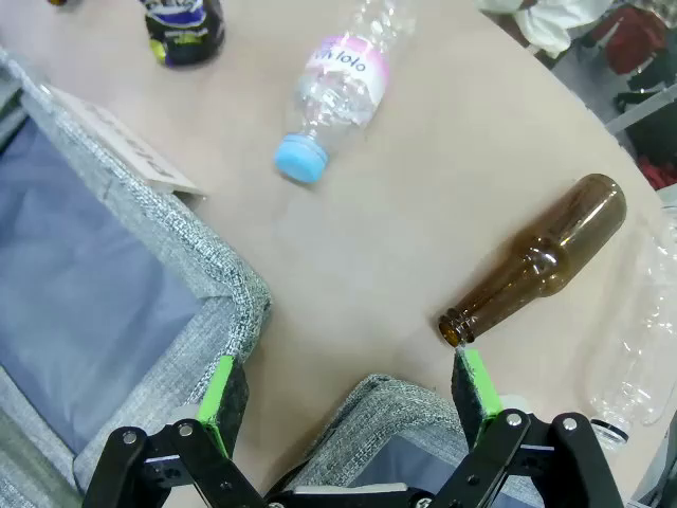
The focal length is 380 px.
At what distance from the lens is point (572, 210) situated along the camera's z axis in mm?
246

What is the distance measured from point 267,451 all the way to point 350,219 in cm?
16.9

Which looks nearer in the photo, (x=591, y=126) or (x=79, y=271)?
(x=79, y=271)

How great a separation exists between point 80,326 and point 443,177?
0.927 feet

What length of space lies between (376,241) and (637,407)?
0.312m

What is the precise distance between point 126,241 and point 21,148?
0.447ft

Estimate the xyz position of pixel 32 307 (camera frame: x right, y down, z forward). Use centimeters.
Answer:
(-22.4, 3.3, 21.5)

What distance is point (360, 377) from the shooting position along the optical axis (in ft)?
0.819

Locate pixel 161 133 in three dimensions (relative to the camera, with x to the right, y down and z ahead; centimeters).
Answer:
(-13.1, -9.4, 25.0)

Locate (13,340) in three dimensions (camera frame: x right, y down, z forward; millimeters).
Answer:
(-245, 58, 209)

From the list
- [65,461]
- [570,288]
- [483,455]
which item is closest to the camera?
[483,455]

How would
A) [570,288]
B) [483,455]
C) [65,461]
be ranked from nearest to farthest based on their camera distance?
1. [483,455]
2. [65,461]
3. [570,288]

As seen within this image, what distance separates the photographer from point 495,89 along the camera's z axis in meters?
0.291

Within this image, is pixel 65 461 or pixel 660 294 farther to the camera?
pixel 660 294

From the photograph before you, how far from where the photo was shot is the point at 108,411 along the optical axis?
8.44 inches

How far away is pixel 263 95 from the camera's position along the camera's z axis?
10.36 inches

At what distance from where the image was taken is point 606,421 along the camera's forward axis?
269 millimetres

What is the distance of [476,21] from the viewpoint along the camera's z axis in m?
0.299

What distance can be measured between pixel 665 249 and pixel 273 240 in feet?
1.283

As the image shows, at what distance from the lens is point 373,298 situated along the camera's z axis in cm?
25.7

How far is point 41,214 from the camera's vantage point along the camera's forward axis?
8.80 inches

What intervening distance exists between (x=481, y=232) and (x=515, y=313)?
0.221 ft

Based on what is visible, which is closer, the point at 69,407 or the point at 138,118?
the point at 69,407
